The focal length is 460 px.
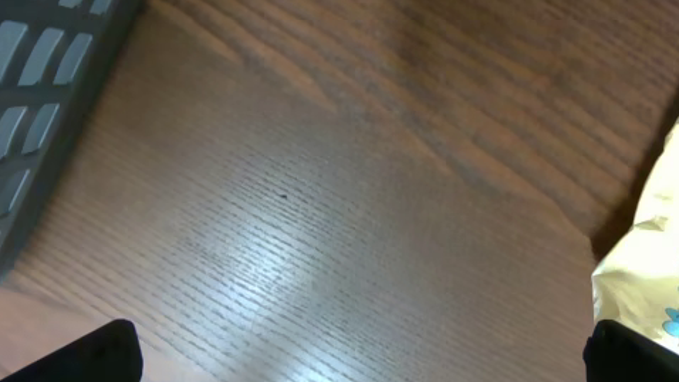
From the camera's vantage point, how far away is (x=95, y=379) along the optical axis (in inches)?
3.25

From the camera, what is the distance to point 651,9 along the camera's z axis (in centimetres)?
22.5

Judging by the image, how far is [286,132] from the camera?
256 mm

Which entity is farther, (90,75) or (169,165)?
(169,165)

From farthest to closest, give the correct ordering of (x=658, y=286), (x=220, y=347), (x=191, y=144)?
(x=220, y=347), (x=191, y=144), (x=658, y=286)

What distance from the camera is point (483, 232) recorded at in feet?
0.835

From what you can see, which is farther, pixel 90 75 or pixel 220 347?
pixel 220 347

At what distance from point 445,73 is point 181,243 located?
0.178 m

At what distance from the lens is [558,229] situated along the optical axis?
0.250 metres

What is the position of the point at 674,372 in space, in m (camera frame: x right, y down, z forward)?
(0.051, 0.028, 0.068)

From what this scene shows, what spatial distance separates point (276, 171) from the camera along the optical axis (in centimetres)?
26.0

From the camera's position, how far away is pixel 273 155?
25.9 cm

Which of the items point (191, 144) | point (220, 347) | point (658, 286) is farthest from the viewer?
point (220, 347)

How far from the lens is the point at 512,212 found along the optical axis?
0.823 ft

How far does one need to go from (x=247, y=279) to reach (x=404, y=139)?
0.399 feet

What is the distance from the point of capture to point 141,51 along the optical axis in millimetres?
256

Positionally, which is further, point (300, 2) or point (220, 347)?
point (220, 347)

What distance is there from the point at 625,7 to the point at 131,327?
259 mm

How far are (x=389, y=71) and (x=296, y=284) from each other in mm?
132

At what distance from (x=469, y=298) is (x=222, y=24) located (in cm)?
20.5

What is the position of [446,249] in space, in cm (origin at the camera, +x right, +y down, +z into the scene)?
(6.1, 3.3, 25.8)

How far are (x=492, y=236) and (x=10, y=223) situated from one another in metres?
0.253

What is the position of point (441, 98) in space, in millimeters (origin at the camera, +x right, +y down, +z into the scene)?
(54, -49, 244)
